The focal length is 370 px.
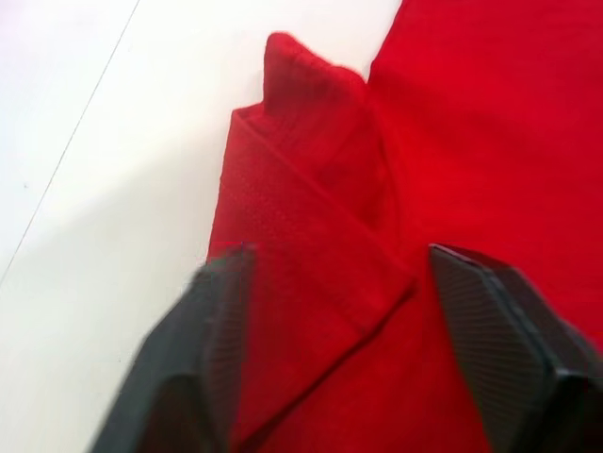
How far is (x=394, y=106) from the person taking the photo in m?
0.12

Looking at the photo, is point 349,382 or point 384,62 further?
point 384,62

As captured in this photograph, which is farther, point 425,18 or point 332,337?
point 425,18

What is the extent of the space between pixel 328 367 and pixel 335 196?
0.145 feet

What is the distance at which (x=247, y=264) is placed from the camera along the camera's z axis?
86mm

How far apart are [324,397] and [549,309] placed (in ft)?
0.17

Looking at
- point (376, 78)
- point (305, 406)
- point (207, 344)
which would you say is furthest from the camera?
point (376, 78)

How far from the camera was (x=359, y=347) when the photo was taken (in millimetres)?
92

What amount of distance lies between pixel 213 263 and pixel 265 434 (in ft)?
0.14

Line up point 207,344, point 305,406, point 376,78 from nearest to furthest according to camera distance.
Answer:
point 207,344
point 305,406
point 376,78

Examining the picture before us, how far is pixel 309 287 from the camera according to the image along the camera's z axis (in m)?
0.10

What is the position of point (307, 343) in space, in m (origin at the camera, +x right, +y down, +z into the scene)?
(0.002, 0.029, 0.091)

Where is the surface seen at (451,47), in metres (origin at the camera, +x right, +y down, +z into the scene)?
(0.048, -0.057, 0.117)

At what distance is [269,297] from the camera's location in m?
0.10

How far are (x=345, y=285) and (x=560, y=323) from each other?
0.151ft

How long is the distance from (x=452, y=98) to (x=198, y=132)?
0.296ft

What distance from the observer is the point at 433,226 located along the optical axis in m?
0.10

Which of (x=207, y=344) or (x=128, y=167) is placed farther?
(x=128, y=167)

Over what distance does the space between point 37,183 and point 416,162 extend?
0.15m

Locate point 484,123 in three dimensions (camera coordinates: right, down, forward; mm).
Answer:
(53, -29, 105)

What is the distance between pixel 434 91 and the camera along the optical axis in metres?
0.11

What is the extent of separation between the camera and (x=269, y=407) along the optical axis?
3.39 inches

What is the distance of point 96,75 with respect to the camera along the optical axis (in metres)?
0.16
